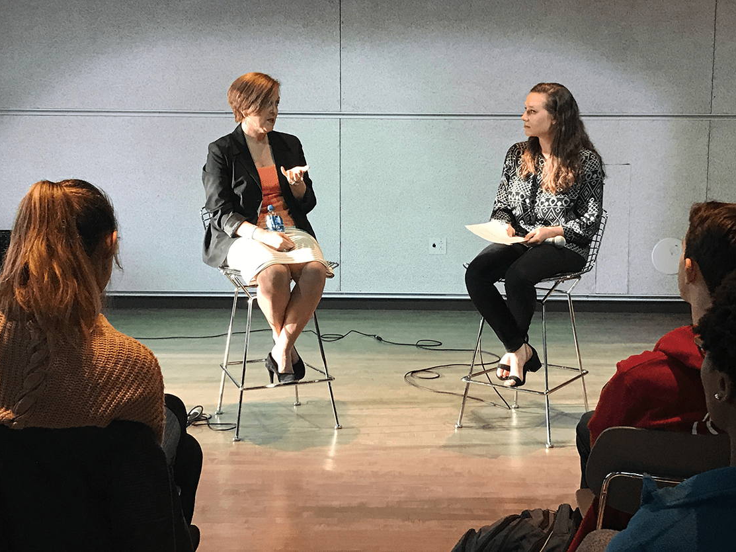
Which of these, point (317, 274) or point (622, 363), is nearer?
point (622, 363)

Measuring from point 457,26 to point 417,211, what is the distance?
134 cm

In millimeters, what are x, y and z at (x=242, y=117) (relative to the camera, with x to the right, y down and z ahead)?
(-550, -694, 3453)

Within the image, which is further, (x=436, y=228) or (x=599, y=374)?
(x=436, y=228)

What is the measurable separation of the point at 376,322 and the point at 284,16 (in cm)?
228

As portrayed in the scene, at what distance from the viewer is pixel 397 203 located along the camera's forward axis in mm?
5780

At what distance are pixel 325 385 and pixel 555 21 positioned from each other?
10.6 ft

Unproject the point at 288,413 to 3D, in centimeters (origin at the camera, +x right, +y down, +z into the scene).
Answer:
(-35, 61, 351)

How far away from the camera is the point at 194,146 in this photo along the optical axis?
574 centimetres

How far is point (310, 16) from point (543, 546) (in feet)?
14.9

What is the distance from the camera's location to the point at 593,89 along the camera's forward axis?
560 centimetres

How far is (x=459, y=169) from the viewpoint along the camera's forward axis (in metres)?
5.73

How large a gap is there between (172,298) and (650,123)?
12.2ft

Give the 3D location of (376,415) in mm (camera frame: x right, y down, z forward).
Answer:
(38, 611, 3455)

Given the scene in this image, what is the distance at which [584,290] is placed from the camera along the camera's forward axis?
5795 millimetres

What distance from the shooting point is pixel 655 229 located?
569cm

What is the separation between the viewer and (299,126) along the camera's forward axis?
18.7 ft

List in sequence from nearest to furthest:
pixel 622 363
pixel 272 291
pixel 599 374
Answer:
pixel 622 363
pixel 272 291
pixel 599 374

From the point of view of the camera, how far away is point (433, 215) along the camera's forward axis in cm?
577

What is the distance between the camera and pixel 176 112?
5.72 metres

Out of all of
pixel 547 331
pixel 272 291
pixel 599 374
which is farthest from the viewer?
pixel 547 331

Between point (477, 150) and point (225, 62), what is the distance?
1.92m
